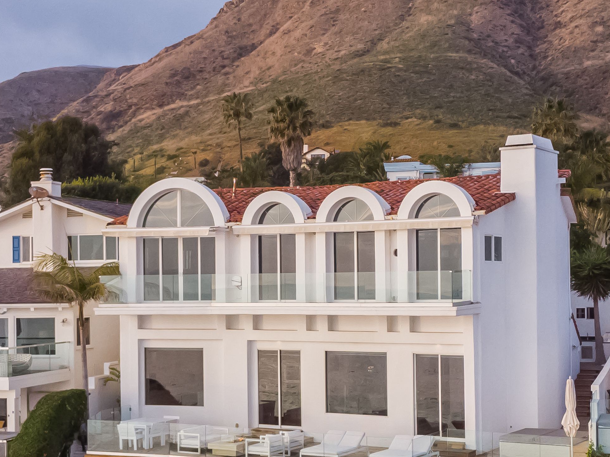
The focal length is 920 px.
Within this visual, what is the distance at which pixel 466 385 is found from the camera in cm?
2133

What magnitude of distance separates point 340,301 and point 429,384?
9.64ft

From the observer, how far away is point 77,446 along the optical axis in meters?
24.6

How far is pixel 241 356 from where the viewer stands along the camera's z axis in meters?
24.1

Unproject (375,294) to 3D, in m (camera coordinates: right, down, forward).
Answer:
(1.71, 1.60, 22.11)

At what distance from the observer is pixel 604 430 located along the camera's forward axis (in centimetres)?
1809

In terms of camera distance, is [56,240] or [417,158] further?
[417,158]

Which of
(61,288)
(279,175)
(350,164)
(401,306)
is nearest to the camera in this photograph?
(401,306)

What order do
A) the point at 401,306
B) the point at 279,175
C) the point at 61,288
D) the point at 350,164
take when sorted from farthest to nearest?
the point at 279,175
the point at 350,164
the point at 61,288
the point at 401,306

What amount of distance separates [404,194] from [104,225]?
11.2 metres

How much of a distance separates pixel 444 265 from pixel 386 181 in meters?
4.48

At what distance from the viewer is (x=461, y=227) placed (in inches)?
852

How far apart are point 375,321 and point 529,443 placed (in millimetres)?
5220

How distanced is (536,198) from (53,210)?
52.6 ft

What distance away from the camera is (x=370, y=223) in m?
22.6

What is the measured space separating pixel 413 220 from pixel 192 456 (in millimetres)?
7736

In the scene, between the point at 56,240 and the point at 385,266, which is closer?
the point at 385,266

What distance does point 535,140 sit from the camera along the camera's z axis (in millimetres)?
22918

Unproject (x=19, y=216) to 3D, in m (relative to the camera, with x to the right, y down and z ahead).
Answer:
(-9.77, -0.41, 31.60)

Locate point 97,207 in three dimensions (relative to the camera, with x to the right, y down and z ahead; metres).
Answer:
(-6.96, -0.69, 30.87)

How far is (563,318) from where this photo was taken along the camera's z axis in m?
24.8

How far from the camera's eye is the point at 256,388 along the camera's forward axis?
24132 mm

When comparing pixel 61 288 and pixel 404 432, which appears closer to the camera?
pixel 404 432
